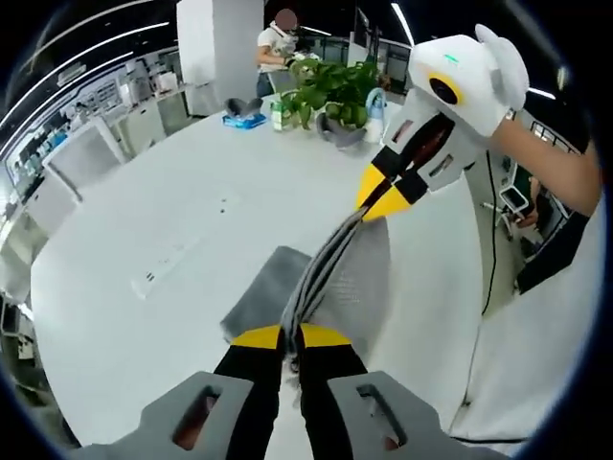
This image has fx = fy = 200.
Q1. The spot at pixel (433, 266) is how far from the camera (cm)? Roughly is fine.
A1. Roughly 33 centimeters from the viewpoint.

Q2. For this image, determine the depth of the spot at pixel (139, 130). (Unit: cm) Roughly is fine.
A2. Its depth is about 161 centimeters.

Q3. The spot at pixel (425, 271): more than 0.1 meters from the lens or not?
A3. Yep

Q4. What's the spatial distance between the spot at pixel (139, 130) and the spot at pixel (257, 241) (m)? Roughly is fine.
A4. The distance is about 2.51 meters.

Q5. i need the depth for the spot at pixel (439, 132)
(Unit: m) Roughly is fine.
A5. It's about 0.13 meters away.

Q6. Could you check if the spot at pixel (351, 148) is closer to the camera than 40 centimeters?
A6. Nope

